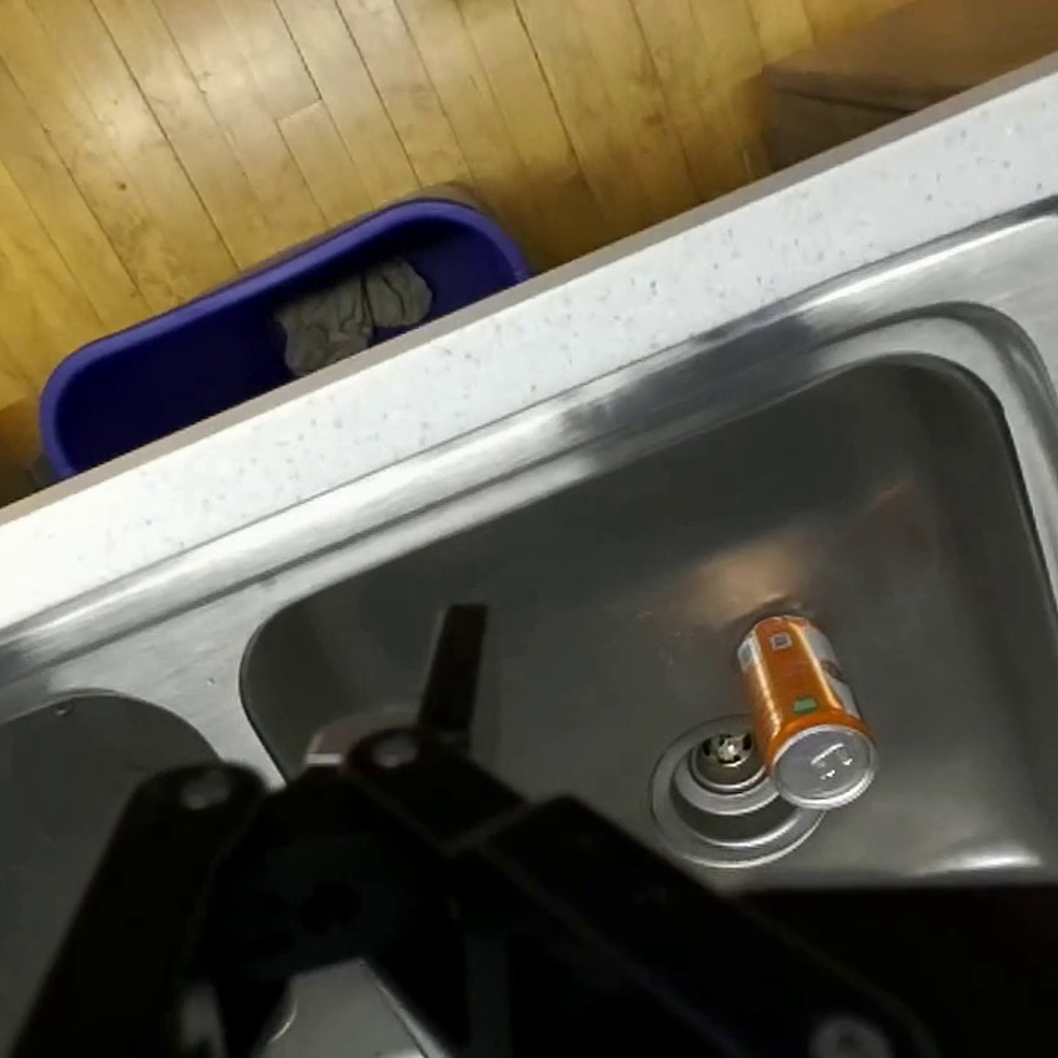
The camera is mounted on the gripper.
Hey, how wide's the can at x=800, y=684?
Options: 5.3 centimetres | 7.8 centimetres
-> 5.3 centimetres
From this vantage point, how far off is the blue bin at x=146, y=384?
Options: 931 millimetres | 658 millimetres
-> 931 millimetres
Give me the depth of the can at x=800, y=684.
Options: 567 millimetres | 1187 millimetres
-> 567 millimetres
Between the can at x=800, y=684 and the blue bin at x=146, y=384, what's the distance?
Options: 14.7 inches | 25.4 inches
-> 25.4 inches
